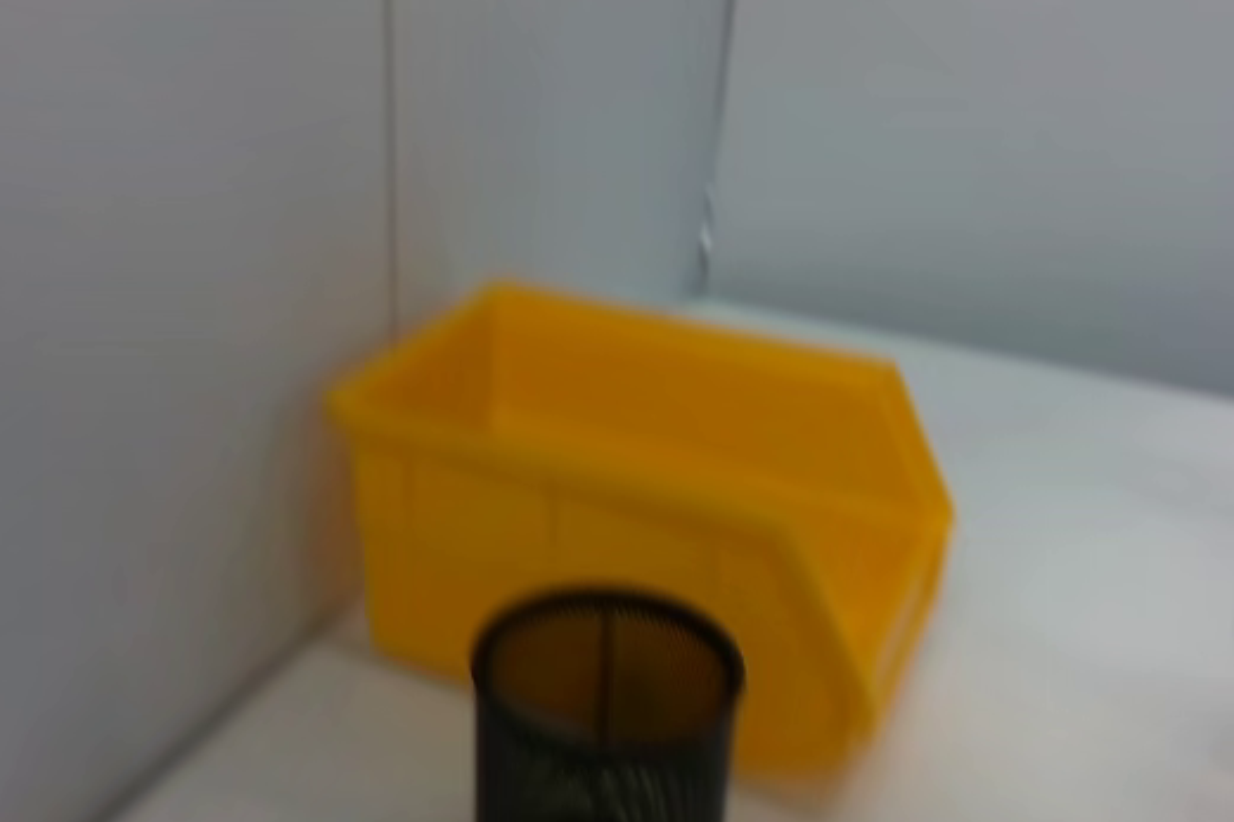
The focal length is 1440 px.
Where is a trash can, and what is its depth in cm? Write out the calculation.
Position in the image: (602, 801)
Opposite edges: (476, 761), (722, 793)
Apparent size = √((722 − 476)² + (793 − 761)²) = 248 px
Physical size ≈ 7.4 cm
Distance from the camera = focal length × physical size ÷ apparent size = 1440 × 7.4 ÷ 248 = 43.0 cm
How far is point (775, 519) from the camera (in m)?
0.480
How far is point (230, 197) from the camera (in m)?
0.494
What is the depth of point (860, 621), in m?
0.620
